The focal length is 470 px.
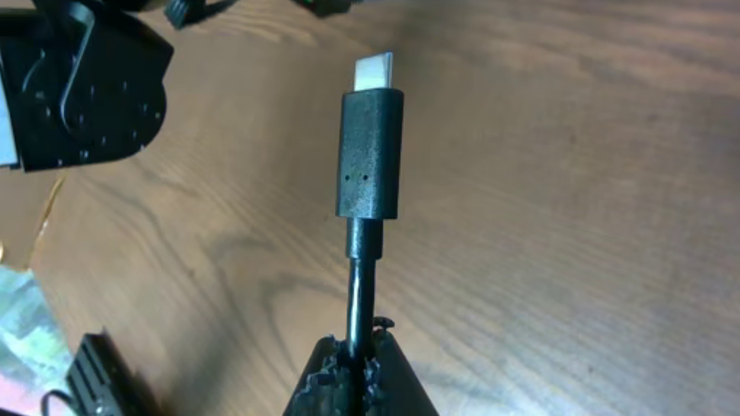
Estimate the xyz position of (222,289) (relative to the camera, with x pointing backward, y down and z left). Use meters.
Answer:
(-0.419, 0.073, 0.133)

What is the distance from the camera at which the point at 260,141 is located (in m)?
0.45

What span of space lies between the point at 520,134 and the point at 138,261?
0.44m

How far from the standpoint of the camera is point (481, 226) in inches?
11.22

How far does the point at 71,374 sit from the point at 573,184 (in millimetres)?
555

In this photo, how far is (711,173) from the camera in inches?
8.82

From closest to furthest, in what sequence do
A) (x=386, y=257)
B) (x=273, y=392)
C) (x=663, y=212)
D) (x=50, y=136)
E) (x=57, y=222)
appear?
(x=50, y=136)
(x=663, y=212)
(x=386, y=257)
(x=273, y=392)
(x=57, y=222)

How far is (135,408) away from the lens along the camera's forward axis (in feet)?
1.43

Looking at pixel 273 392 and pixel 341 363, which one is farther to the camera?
pixel 273 392

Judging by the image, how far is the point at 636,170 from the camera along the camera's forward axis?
9.58 inches

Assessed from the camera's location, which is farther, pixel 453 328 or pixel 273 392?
pixel 273 392

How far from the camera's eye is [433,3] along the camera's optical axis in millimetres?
359

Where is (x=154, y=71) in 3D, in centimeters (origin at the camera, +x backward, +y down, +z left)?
(-19.8, -5.9, 9.4)

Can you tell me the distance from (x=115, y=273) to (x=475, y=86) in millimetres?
475

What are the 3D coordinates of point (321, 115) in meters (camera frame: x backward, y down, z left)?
(-0.403, -0.080, 0.042)

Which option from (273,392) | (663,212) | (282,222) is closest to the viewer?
(663,212)

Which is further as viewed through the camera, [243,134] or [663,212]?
[243,134]

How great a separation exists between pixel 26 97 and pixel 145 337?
0.36 m

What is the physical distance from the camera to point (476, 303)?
10.77 inches

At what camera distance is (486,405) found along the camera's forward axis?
0.25 m

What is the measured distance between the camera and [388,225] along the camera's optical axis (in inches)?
12.86

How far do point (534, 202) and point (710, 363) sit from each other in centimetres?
10.7

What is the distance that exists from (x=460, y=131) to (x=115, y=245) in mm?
473
